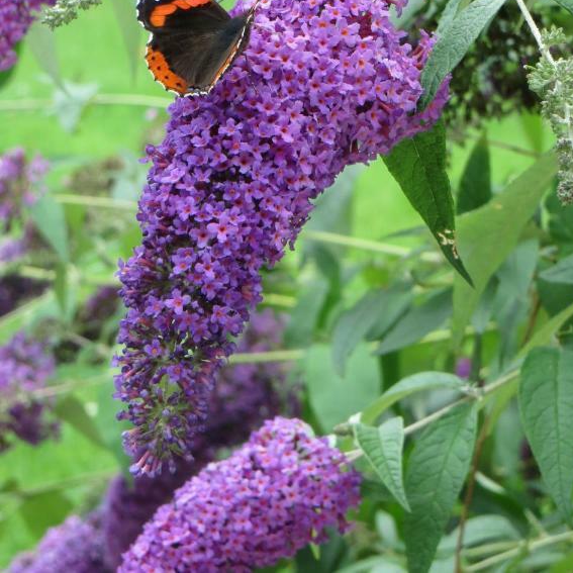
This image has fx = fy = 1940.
1. depth check: the purple flower cone at [263, 165] vs the green leaf at [557, 413], which is farther
The farther one is the green leaf.
2. I want to know how far the red admiral butterfly at [186, 30] is from the camera. I need it in inches. A rough figure will do.
Roughly 22 inches from the viewpoint.
